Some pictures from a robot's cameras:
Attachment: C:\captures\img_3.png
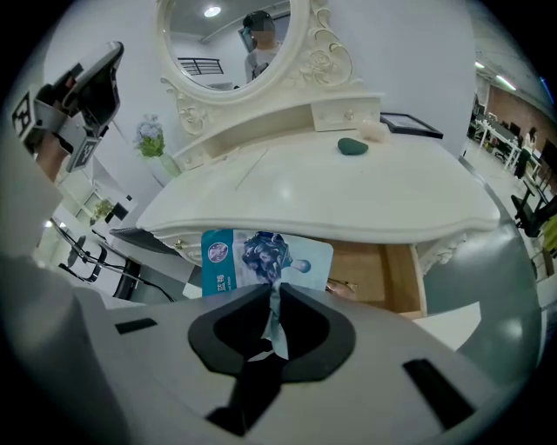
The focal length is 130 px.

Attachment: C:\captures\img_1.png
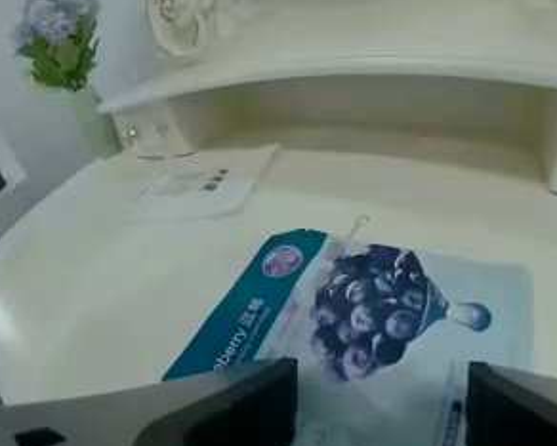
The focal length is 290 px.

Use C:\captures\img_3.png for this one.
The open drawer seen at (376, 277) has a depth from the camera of 0.19m.
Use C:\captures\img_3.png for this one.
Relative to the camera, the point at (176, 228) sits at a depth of 0.26m.
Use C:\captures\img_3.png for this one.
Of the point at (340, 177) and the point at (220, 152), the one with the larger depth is the point at (220, 152).
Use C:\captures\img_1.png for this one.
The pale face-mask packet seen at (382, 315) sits 0.12m from the camera.
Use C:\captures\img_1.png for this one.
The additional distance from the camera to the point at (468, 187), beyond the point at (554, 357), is 0.10m.
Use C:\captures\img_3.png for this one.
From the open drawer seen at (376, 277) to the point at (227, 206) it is 0.28m.
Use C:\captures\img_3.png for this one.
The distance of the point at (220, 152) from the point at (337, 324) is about 0.58m.
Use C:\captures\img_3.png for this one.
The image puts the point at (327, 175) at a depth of 0.18m.
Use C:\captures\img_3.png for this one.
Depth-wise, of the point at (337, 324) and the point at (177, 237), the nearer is the point at (337, 324).
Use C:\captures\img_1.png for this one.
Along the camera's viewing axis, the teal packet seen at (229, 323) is 0.15m out.
